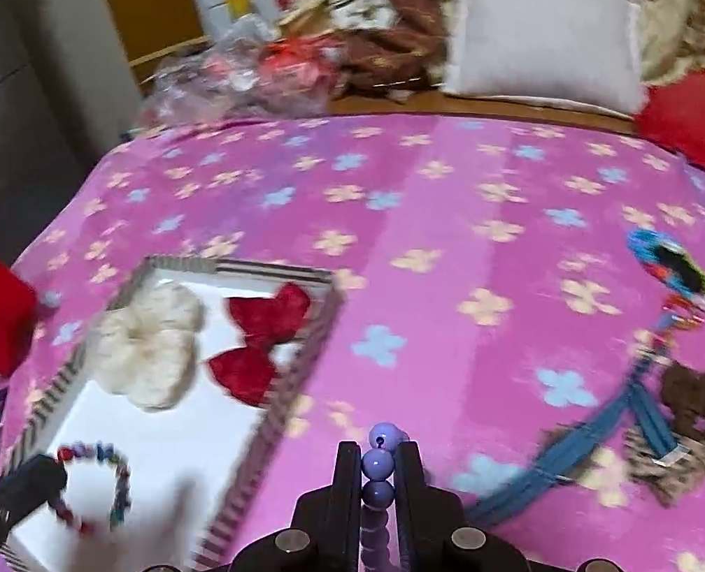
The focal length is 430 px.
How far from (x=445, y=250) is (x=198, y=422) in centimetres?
26.6

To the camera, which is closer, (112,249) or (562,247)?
(562,247)

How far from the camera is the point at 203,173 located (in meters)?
0.632

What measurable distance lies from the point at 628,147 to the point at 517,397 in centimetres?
47.1

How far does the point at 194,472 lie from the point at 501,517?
213 millimetres

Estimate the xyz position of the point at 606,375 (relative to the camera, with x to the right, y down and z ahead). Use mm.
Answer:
(190, 62, 276)

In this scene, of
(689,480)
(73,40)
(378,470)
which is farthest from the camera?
(73,40)

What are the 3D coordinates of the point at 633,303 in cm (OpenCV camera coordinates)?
(24.4, 0.8, 31.9)

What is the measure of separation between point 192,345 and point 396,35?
0.730m

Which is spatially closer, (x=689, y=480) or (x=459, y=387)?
(x=689, y=480)

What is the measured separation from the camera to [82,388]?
1.146 feet

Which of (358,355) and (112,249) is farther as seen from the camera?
(112,249)

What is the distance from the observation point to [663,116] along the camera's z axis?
21.54 inches

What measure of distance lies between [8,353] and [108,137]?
1.378m

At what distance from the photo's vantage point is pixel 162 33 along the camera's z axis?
107.1cm

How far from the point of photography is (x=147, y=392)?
312 millimetres

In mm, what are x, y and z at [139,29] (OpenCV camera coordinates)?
(-668, -834, 1065)

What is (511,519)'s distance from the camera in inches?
8.61

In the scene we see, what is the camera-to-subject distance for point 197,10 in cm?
101.1

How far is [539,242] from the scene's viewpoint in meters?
0.390

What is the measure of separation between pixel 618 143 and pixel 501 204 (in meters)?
0.273

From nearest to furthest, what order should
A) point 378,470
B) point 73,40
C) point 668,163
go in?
point 378,470 → point 668,163 → point 73,40

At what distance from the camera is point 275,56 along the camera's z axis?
0.836 metres
